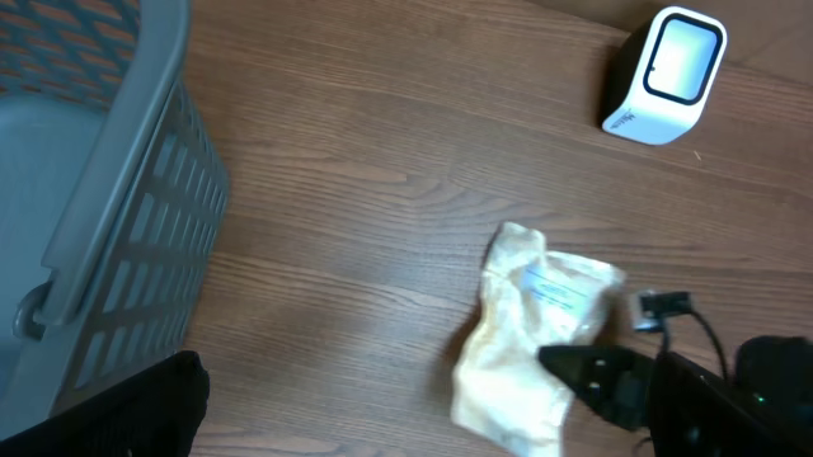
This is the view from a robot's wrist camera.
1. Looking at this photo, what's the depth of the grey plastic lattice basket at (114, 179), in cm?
16.0cm
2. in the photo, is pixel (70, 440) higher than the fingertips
no
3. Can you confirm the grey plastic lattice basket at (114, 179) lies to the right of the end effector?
no
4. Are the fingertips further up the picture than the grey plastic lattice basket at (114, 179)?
no
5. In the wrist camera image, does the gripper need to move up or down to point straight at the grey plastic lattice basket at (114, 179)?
up
